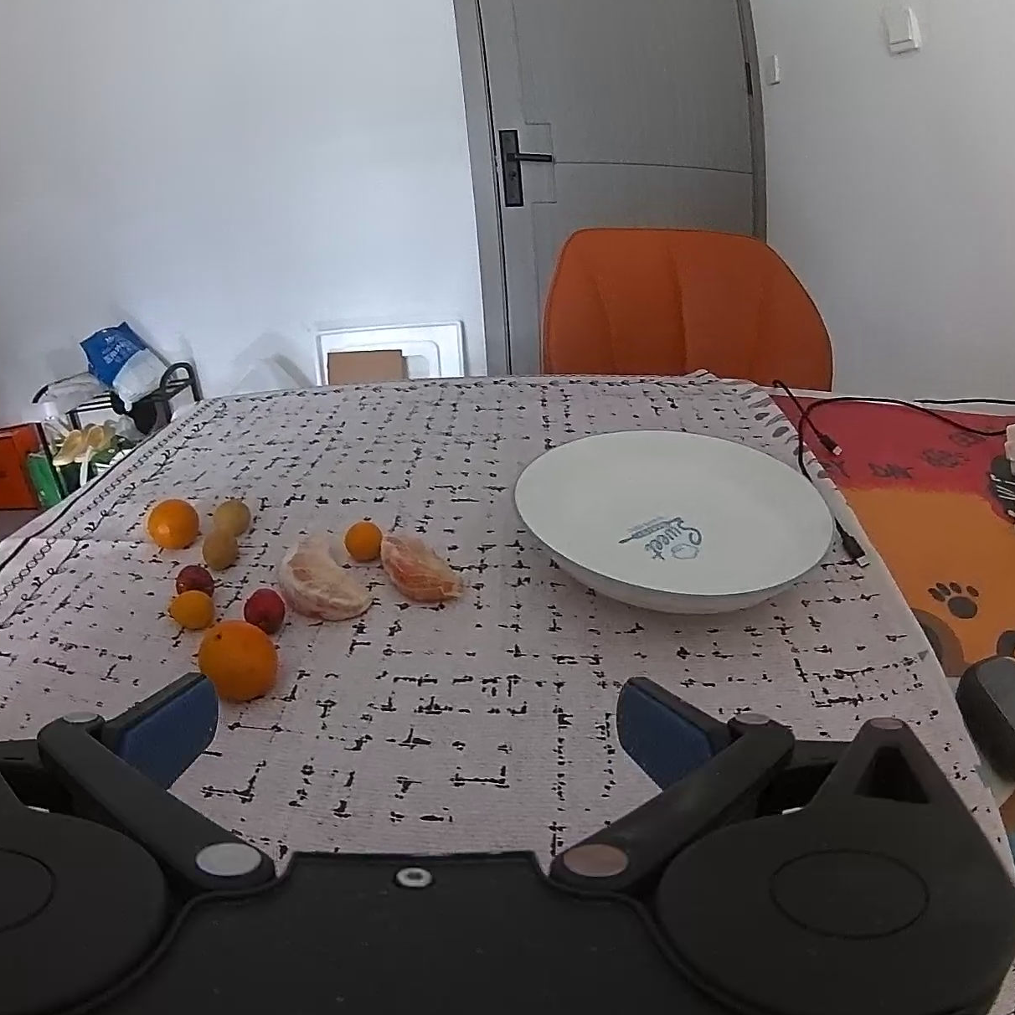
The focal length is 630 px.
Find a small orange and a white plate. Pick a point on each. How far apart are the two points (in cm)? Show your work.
Small orange: at (239, 659), depth ≈ 29.3 cm
White plate: at (663, 519), depth ≈ 40.1 cm
Difference in the image plane ≈ 26.3 cm
Depth difference = 40.1 - 29.3 = 10.8 cm
Total distance = √(difference in the image plane² + depth difference²) = √(26.3² + 10.8²) = 28.4 cm
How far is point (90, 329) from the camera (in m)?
2.016
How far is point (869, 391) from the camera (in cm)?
106.7
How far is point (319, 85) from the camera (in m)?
1.504
